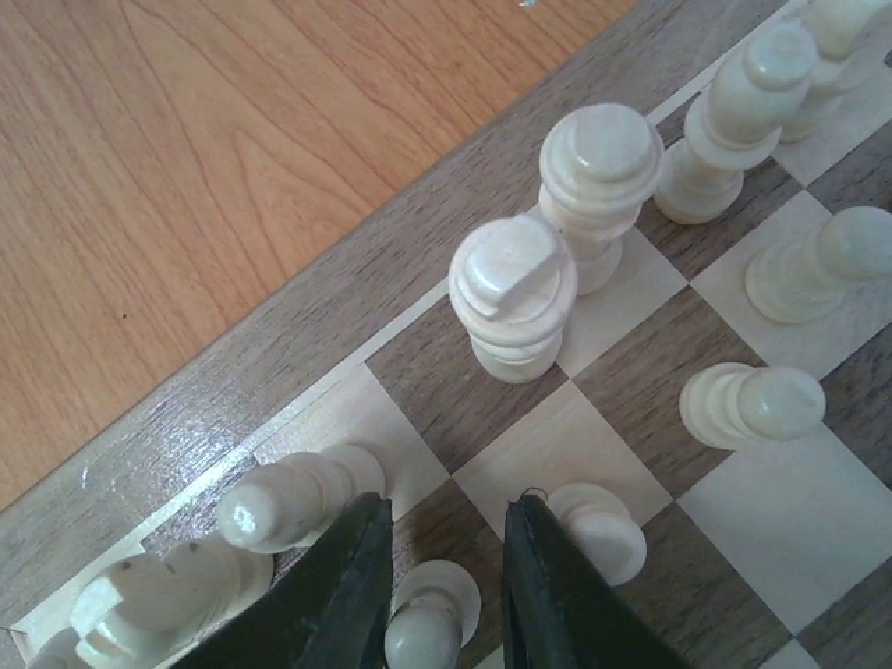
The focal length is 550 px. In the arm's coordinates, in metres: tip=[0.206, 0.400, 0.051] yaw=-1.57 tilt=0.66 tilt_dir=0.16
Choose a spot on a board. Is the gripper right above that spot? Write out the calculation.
Board: at (767, 572)
Where the gripper would land: (460, 518)
Error right in the picture ≈ 0.056 m
Error up in the picture ≈ -0.008 m
Picture right, in the arm's axes = (cos(yaw), sin(yaw)) = (cos(-1.57), sin(-1.57)) = (0.001, -1.000)
Picture up, in the arm's axes = (-sin(yaw), cos(yaw)) = (1.000, 0.001)
Move = error right · picture right + error up · picture up = 0.056 · (0.001, -1.000) + (-0.008) · (1.000, 0.001) = (-0.008, -0.056) m
New position = tip + move = (0.206, 0.400) + (-0.008, -0.056) = (0.198, 0.344) m
Length of the move = √((-0.008)² + (-0.056)²) = 0.057 m
Lined up (within 0.02 m)? 0.057 ≥ 0.02, so no
